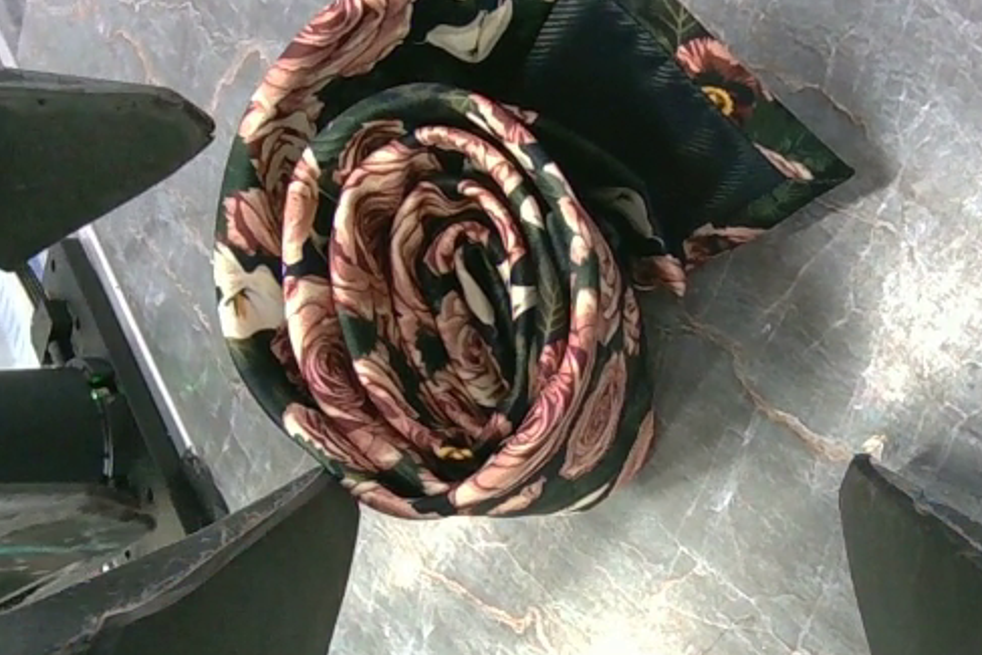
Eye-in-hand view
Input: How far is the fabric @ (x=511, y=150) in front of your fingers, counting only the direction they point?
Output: Approximately 36 millimetres.
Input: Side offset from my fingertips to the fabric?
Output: Left: 13 millimetres.
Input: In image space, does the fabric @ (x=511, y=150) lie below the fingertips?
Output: No.
